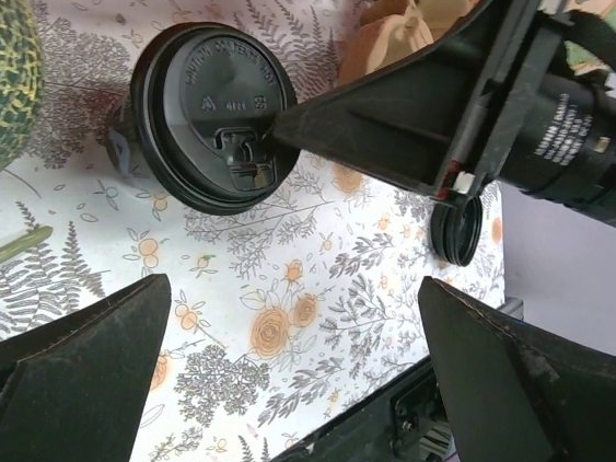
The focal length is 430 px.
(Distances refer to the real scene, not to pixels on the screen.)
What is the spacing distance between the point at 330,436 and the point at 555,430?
38.1 centimetres

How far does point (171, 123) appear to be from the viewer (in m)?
0.176

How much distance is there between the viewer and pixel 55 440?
0.079 m

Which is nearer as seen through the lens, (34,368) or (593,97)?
(34,368)

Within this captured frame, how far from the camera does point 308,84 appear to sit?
378 millimetres

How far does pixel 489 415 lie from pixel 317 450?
0.348 metres

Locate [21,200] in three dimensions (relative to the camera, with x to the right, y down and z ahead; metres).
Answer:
(-0.155, -0.016, 0.227)

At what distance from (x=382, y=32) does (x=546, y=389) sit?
0.324 metres

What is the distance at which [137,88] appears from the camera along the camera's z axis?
174mm

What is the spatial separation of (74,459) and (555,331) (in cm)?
79.5

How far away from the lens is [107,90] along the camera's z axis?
10.18 inches

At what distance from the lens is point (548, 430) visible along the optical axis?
0.243 feet

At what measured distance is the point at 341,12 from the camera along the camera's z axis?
0.408 metres

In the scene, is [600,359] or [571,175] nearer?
[600,359]

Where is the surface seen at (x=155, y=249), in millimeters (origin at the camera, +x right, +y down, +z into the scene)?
(-101, 12, 282)

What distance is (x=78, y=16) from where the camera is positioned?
0.806ft

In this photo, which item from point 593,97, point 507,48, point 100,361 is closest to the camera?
point 100,361

